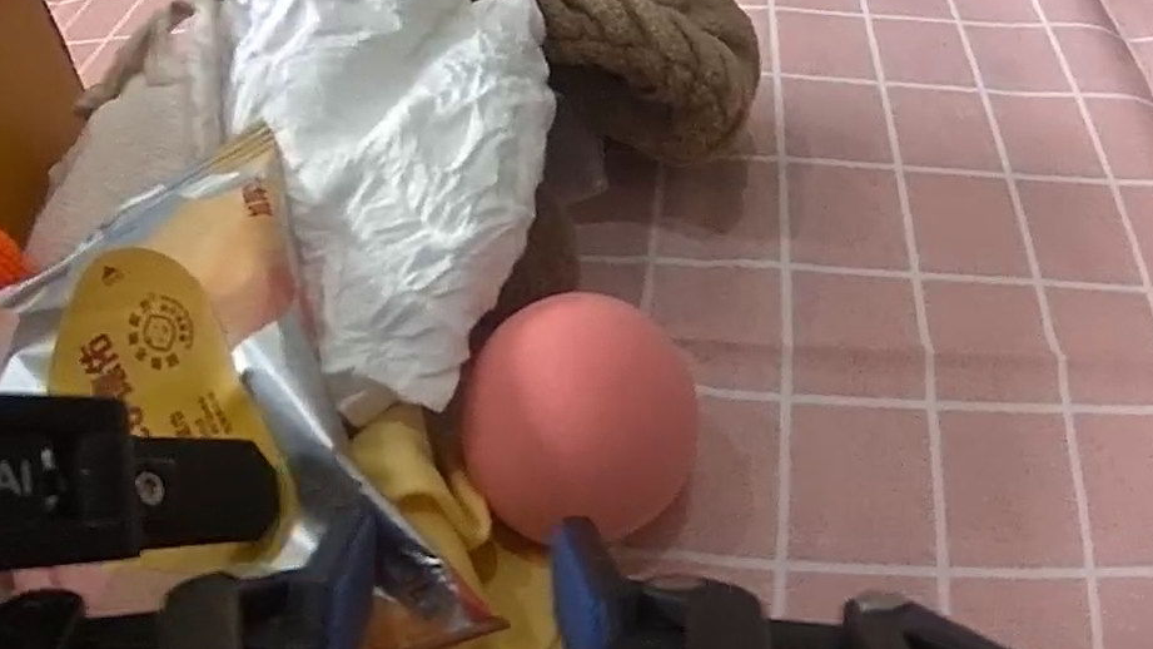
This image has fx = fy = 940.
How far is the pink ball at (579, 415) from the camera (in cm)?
19.2
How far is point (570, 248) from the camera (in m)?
0.259
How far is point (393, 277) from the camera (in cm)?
19.7
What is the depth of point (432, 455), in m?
0.194
